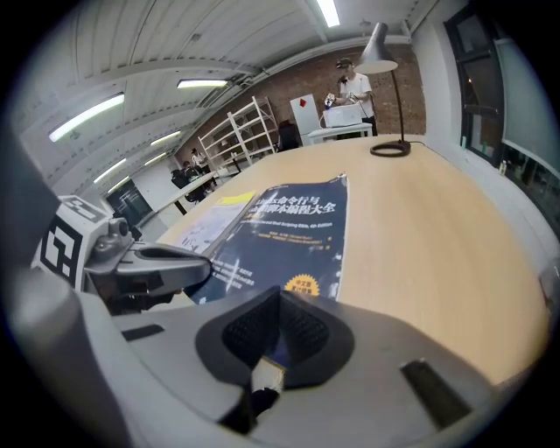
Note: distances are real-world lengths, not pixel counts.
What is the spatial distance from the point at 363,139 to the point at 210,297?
913mm

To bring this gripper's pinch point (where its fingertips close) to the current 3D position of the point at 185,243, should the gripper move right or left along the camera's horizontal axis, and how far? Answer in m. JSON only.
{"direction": "left", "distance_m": 0.220}

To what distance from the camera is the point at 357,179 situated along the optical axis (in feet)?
0.950

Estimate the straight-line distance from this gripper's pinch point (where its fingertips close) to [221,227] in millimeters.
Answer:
205

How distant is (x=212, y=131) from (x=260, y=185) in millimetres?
4935

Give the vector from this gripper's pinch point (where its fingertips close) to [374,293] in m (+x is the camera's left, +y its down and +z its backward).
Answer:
(-0.109, 0.021, -0.005)

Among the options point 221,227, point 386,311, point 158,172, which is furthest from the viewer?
point 158,172

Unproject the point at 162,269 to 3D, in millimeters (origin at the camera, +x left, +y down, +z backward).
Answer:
(119, 48, -106)

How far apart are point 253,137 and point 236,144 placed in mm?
684

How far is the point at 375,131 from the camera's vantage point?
1345 mm

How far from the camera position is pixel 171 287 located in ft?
0.360

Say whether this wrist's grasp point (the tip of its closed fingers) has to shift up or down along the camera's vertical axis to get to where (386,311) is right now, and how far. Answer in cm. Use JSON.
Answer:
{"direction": "down", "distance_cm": 3.4}

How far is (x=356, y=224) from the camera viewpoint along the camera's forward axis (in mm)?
191

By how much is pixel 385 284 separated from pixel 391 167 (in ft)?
1.118

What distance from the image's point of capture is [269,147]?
11.753 feet

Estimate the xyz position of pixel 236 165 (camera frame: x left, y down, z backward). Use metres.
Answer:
(1.285, -1.803, -3.846)

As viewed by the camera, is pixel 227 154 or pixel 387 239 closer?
pixel 387 239

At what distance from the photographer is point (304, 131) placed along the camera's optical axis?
2.714m

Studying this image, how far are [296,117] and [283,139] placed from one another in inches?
28.45

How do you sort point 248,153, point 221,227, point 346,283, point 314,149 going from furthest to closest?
point 248,153, point 314,149, point 221,227, point 346,283

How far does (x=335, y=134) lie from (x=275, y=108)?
2.869 m

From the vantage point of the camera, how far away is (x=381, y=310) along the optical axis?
0.314 feet

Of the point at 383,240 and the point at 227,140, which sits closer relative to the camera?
the point at 383,240

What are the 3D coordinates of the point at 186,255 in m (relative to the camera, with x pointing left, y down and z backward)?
(0.124, 0.044, -0.156)

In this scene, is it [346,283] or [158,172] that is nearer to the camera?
[346,283]

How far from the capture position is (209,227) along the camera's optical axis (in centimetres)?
29.7

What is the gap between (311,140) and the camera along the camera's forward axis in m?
1.554
